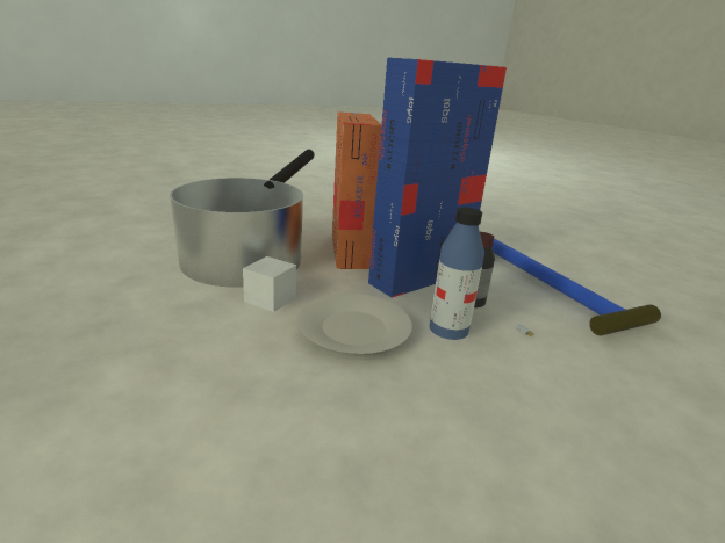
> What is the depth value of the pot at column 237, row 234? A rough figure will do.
The depth is 63 centimeters.
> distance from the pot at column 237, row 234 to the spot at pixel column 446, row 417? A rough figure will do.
It comes to 37 centimeters.
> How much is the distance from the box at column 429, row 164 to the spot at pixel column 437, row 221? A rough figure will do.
Straight line: 9 centimeters.
